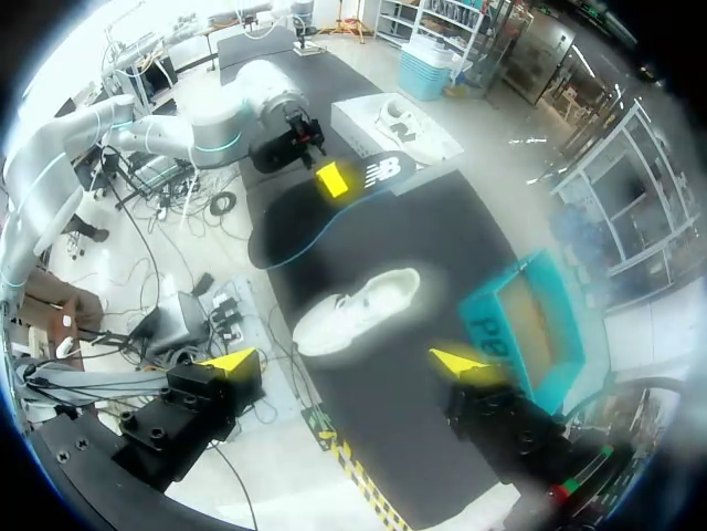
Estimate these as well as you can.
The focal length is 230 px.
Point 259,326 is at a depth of 112.9 cm.
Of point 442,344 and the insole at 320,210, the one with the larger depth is point 442,344.
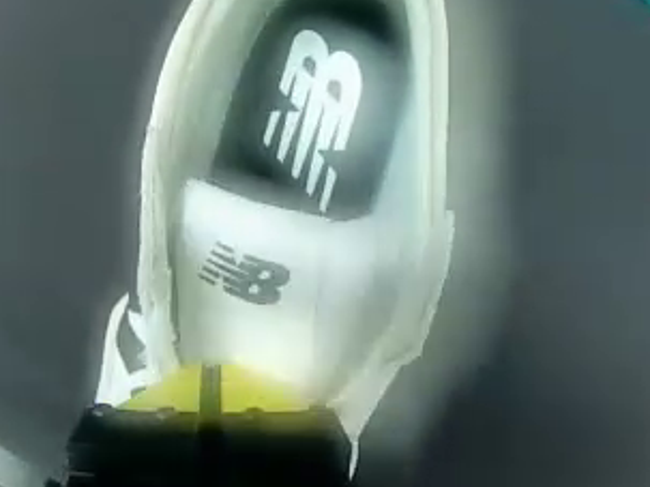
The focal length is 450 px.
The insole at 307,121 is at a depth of 15.2 cm.
